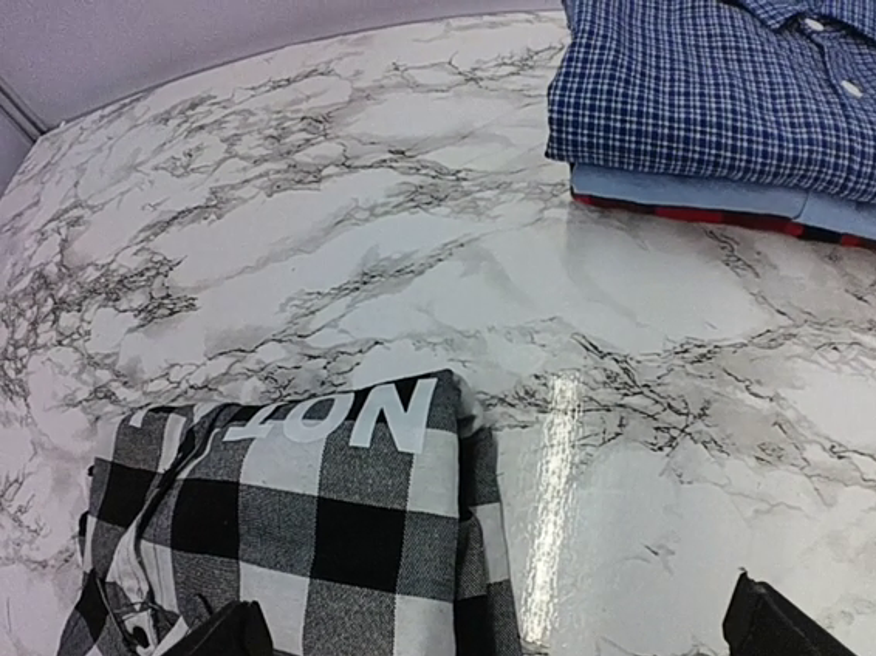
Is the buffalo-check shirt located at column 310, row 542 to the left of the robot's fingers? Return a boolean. True
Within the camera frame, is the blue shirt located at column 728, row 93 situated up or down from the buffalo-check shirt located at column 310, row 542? Up
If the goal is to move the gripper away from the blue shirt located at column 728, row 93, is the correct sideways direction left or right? Left
